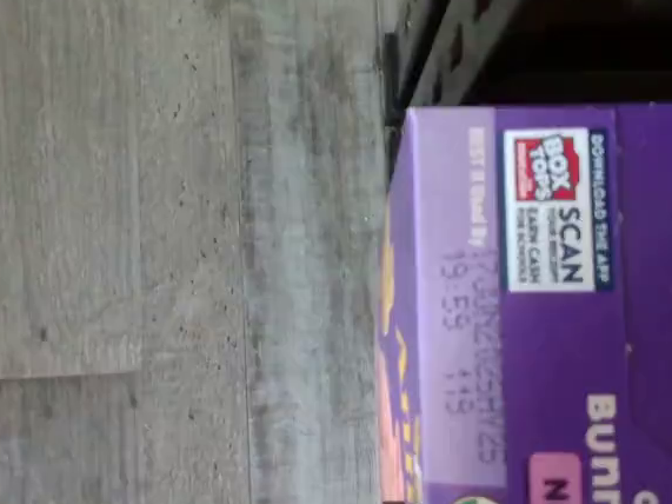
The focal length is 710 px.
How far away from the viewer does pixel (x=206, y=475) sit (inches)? 15.4 inches
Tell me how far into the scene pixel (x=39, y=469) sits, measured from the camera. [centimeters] 38.9 centimeters
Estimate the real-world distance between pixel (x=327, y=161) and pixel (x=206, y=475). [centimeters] 18.8 centimeters
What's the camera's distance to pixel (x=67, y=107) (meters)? 0.410 meters
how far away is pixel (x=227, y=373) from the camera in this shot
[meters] 0.397 meters
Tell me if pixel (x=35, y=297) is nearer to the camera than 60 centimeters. yes
